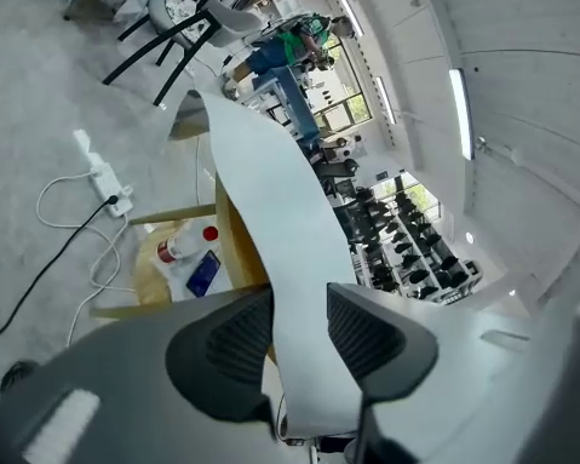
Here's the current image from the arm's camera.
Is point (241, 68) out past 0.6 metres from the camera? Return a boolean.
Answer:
true
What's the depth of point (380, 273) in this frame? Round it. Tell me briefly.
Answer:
I'd say 2.3 metres.
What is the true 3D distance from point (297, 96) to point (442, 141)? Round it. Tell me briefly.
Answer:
About 3.0 metres, straight-line.
